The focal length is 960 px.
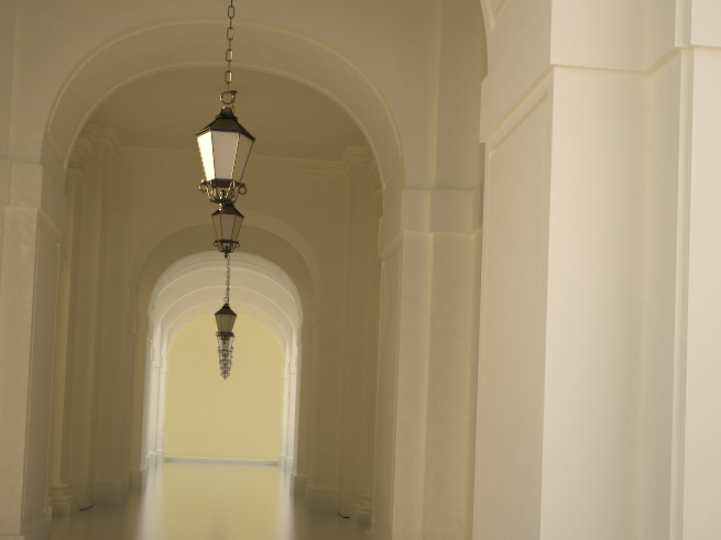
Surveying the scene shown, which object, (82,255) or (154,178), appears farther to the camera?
(154,178)

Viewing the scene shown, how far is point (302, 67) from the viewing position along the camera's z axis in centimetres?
1096

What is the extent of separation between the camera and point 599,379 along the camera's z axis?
5.22 m

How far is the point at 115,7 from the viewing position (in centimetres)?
982

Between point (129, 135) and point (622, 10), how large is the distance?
42.9ft

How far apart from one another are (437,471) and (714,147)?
5.17 metres

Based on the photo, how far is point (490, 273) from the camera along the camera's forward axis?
6447 mm

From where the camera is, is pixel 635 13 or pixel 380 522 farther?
pixel 380 522

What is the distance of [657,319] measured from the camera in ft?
16.9

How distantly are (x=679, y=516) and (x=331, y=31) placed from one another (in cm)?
670

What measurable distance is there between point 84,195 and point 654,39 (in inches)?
519

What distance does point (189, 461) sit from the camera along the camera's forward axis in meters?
38.3

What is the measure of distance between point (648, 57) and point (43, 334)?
6753 mm

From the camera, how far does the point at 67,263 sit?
52.3ft

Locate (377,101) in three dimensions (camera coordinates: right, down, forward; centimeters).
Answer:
(17, -174, 1038)

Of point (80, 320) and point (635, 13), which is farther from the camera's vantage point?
point (80, 320)

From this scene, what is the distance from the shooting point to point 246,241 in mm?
22771

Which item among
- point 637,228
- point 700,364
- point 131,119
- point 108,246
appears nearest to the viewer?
point 700,364

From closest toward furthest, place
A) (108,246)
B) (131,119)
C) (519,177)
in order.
(519,177) → (131,119) → (108,246)

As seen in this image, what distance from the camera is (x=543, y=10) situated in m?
5.63

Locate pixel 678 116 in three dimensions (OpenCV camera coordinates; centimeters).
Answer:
(163, -78, 514)

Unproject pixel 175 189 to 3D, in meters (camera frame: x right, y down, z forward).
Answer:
(-3.45, -1.47, 18.19)

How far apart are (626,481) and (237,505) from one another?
14.1m
